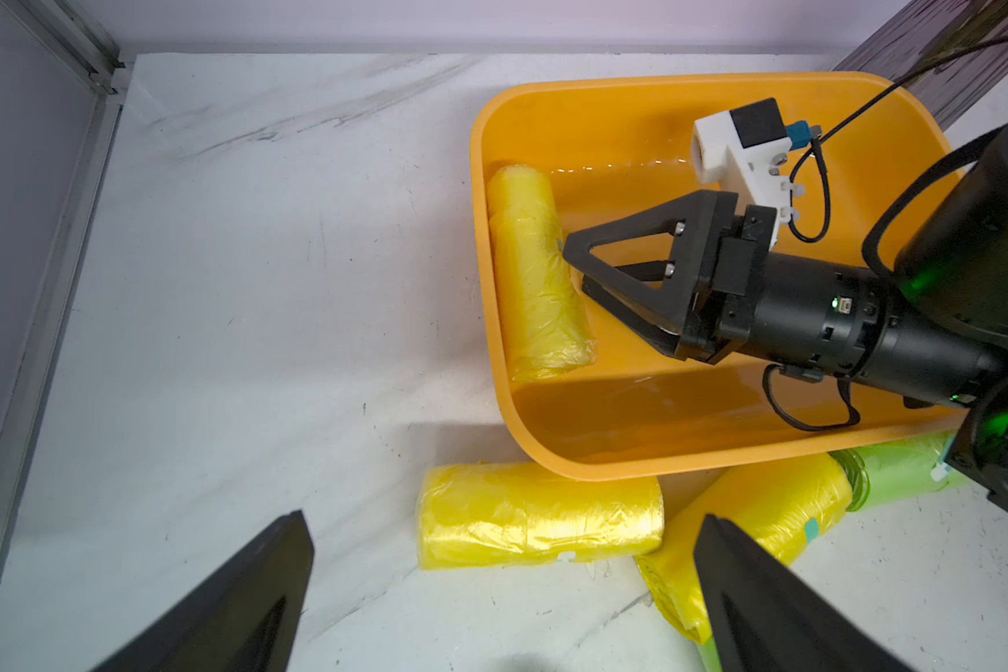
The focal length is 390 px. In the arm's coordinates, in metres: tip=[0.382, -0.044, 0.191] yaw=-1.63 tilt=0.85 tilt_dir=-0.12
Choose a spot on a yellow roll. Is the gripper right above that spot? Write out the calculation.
Yellow roll: at (501, 514)
Spot straight below the gripper: (504, 512)
Error right in the picture ~ -0.002 m
Error up in the picture ~ -0.002 m
Picture right, in the arm's axes = (cos(yaw), sin(yaw)) = (cos(-1.63), sin(-1.63)) = (-0.059, -0.998)
Picture up, in the arm's axes = (-sin(yaw), cos(yaw)) = (0.998, -0.059)
Move = error right * picture right + error up * picture up = -0.002 * (-0.059, -0.998) + (-0.002) * (0.998, -0.059) = (-0.002, 0.002) m
Goal = tip + move = (0.382, -0.044) + (-0.002, 0.002) = (0.380, -0.042) m
Length of the move = sqrt((-0.002)**2 + 0.002**2) = 0.003 m
Lined up (within 0.02 m)? 0.003 < 0.02, so yes
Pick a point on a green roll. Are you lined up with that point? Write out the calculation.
Green roll: at (893, 471)
Spot straight below the gripper: (504, 512)
Error right in the picture ~ 0.231 m
Error up in the picture ~ 0.018 m
Picture right, in the arm's axes = (cos(yaw), sin(yaw)) = (cos(-1.63), sin(-1.63)) = (-0.059, -0.998)
Picture up, in the arm's axes = (-sin(yaw), cos(yaw)) = (0.998, -0.059)
Move = error right * picture right + error up * picture up = 0.231 * (-0.059, -0.998) + 0.018 * (0.998, -0.059) = (0.004, -0.232) m
Goal = tip + move = (0.382, -0.044) + (0.004, -0.232) = (0.386, -0.276) m
Length of the move = sqrt(0.004**2 + (-0.232)**2) = 0.232 m
Lined up (within 0.02 m)? 0.232 >= 0.02, so no
